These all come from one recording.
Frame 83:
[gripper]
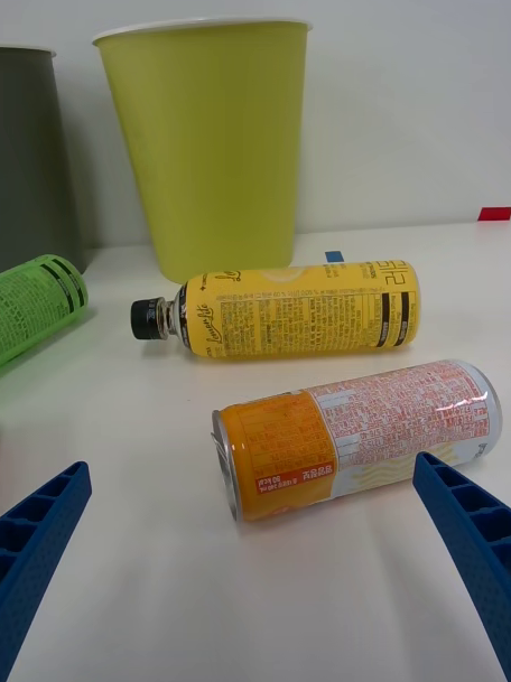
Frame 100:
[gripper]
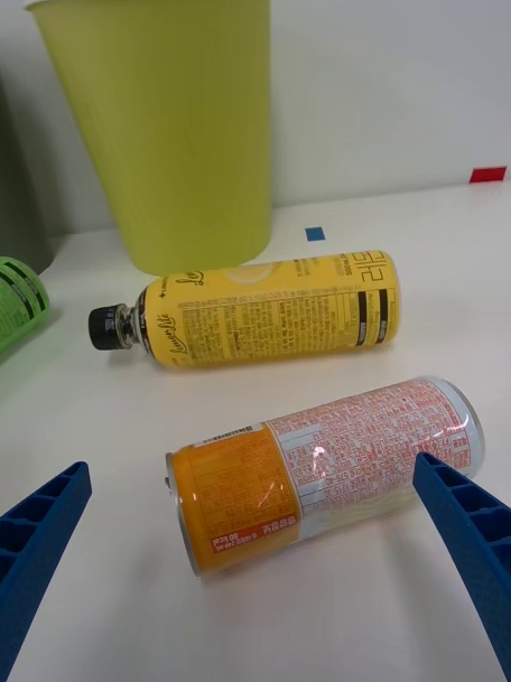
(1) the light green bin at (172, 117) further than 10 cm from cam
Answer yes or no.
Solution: Yes.
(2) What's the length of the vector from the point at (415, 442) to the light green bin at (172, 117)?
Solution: It comes to 30.4 cm.
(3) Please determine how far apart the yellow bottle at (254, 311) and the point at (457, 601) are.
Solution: About 17.9 cm.
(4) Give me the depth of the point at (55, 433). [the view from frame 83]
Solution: I'd estimate 27.7 cm.
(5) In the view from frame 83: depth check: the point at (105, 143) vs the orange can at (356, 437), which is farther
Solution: The point at (105, 143) is further.
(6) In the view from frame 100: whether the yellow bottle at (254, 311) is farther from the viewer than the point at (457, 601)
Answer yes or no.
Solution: Yes.
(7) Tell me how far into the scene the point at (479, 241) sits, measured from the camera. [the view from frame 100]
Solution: Roughly 43.2 cm.
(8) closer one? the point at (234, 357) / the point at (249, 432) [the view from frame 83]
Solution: Should be the point at (249, 432).
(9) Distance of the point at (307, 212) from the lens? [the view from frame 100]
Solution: About 54.7 cm from the camera.
